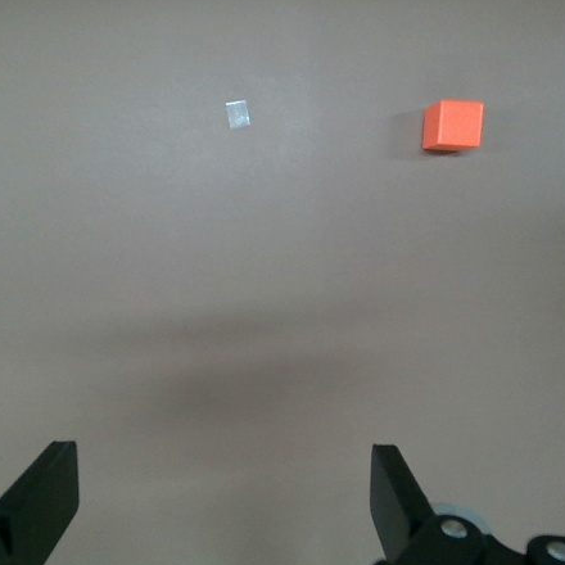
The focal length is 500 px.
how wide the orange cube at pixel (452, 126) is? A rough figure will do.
~6 centimetres
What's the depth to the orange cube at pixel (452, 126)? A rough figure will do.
~55 centimetres
